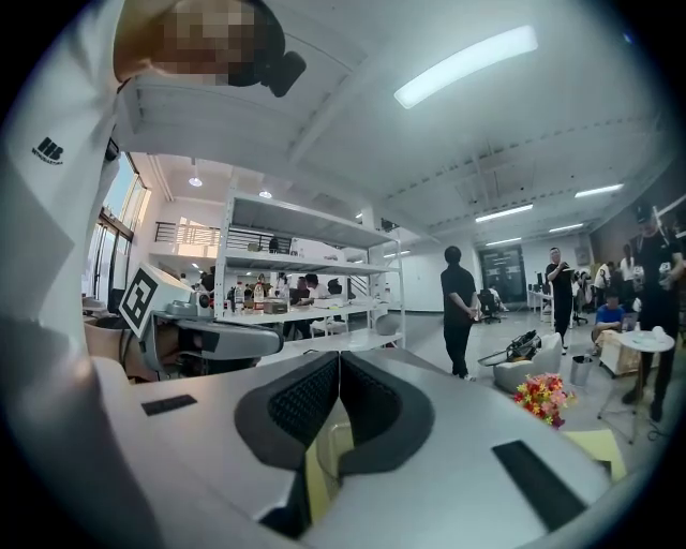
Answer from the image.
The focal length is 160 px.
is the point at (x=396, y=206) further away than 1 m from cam Yes
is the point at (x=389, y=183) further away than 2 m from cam Yes
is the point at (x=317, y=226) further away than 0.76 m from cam Yes
